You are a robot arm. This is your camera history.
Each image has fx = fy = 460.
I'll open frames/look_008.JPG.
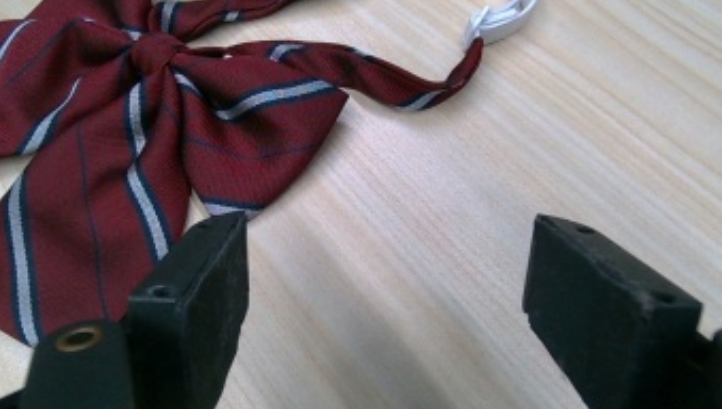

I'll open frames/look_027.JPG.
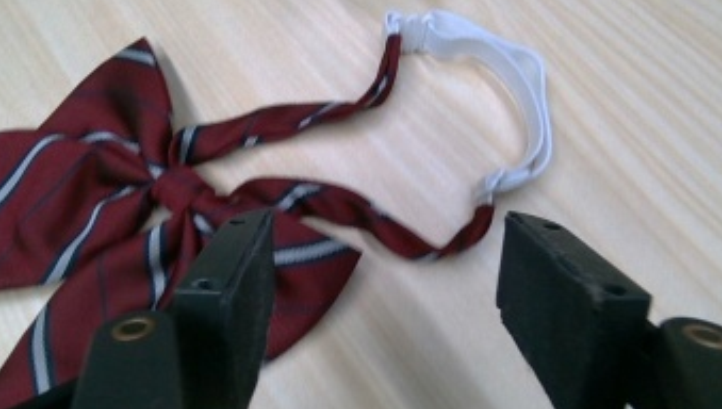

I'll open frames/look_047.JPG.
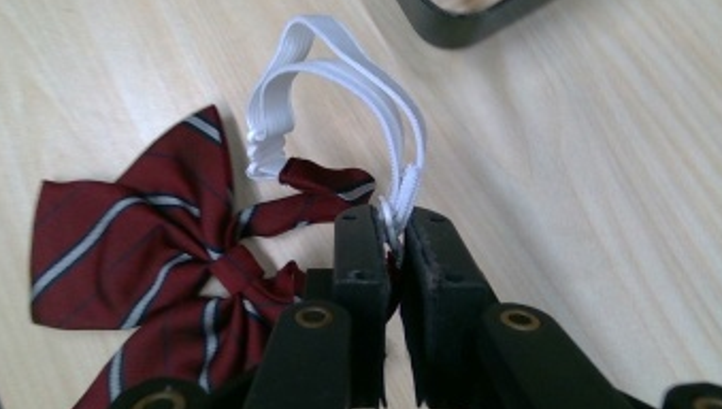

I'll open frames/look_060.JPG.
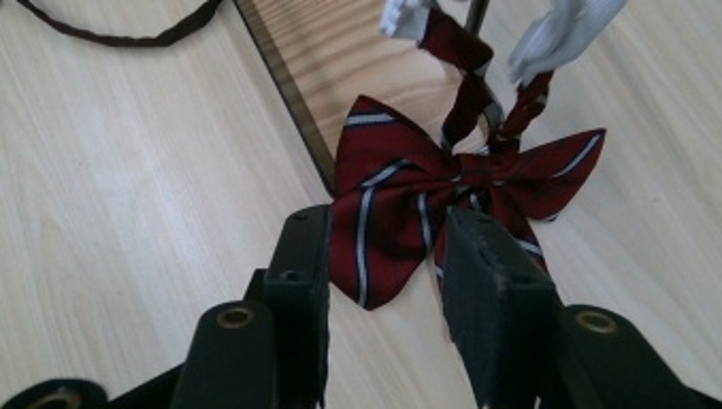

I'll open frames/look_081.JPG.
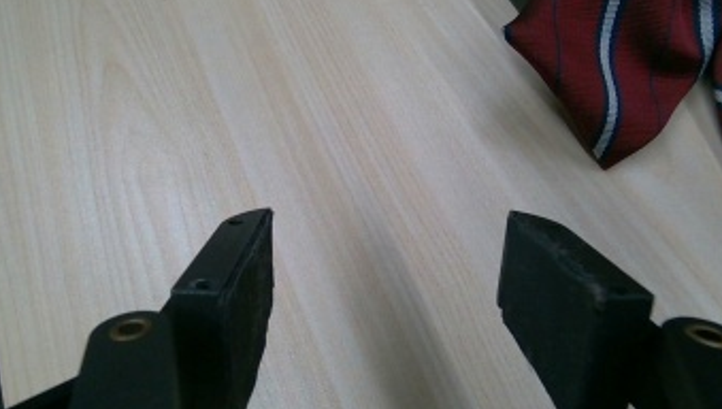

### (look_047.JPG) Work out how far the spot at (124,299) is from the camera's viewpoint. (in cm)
It's about 18.0 cm away.

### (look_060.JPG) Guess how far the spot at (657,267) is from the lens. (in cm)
About 25.6 cm from the camera.

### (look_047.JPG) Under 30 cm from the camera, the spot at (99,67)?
yes

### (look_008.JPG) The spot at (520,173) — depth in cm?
The depth is 14.9 cm.

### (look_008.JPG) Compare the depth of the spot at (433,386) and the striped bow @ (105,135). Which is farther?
The striped bow @ (105,135) is the farther one.

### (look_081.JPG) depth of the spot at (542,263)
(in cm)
Roughly 8.4 cm from the viewpoint.

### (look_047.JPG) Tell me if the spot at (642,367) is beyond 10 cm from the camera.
yes

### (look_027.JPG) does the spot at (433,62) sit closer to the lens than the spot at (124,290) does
no

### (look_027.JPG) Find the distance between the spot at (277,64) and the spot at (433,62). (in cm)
They're about 6.3 cm apart.

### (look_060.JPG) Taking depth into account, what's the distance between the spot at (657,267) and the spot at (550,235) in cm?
5.8 cm

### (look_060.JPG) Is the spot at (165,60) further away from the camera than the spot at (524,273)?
yes

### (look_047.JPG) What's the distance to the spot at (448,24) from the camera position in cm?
It's roughly 16.8 cm from the lens.

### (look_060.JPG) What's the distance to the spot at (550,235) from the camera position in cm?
26.1 cm or so.

